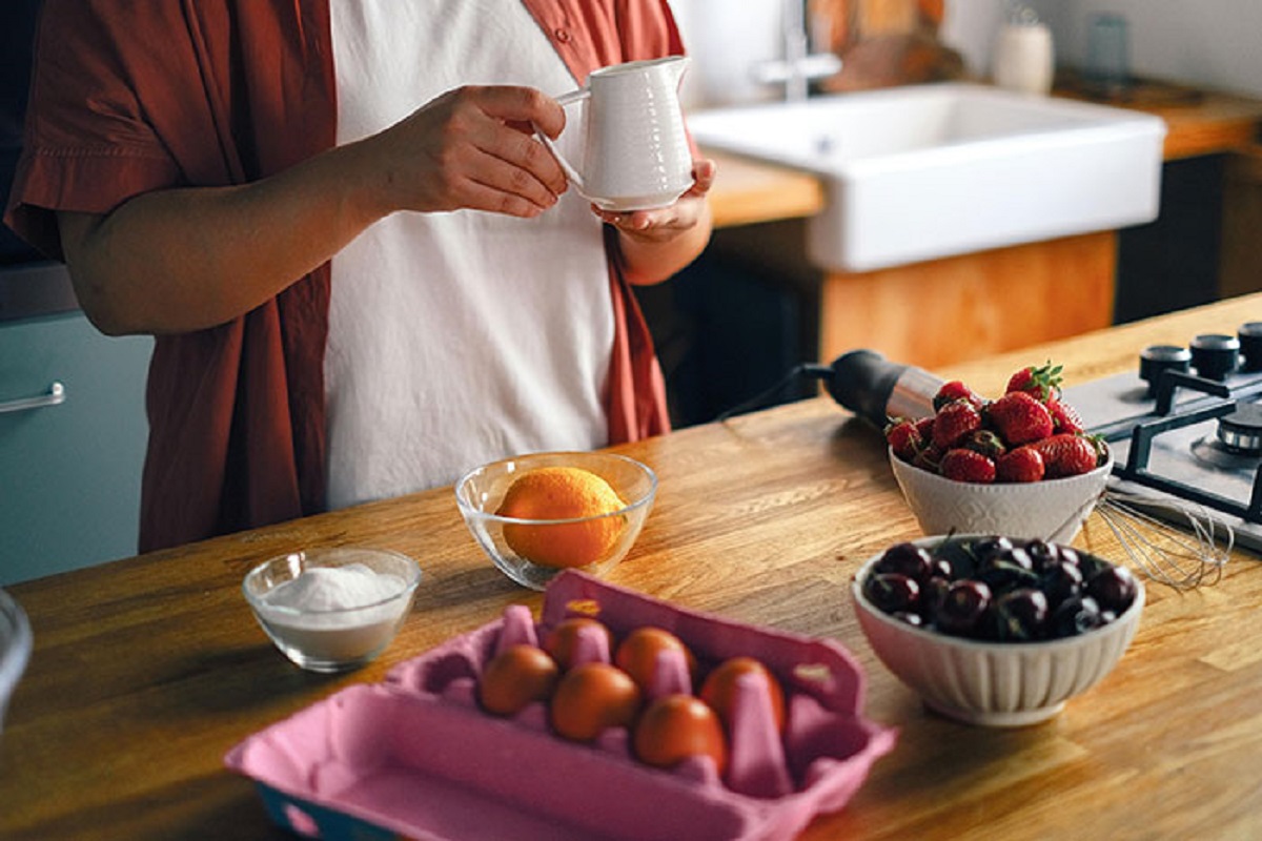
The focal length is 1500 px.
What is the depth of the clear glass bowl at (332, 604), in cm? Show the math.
Edge pixels: (241, 588), (418, 588)
True size ≈ 12.0 cm
Apparent size = 418 - 241 = 177 px
Depth = focal length × true size / apparent size = 1500 × 12.0 / 177 = 101.7 cm
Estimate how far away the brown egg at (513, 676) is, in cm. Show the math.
Edge pixels: (478, 700), (553, 659)
True size ≈ 4.9 cm
Apparent size = √((553 - 478)² + (700 - 659)²) = 85 px
Depth = focal length × true size / apparent size = 1500 × 4.9 / 85 = 86.5 cm
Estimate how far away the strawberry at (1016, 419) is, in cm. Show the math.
Edge pixels: (1006, 393), (1033, 443)
True size ≈ 4.1 cm
Apparent size = √((1033 - 1006)² + (443 - 393)²) = 57 px
Depth = focal length × true size / apparent size = 1500 × 4.1 / 57 = 107.9 cm
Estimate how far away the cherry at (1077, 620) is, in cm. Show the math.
Edge pixels: (1049, 628), (1102, 610)
True size ≈ 3.3 cm
Apparent size = √((1102 - 1049)² + (628 - 610)²) = 56 px
Depth = focal length × true size / apparent size = 1500 × 3.3 / 56 = 88.4 cm
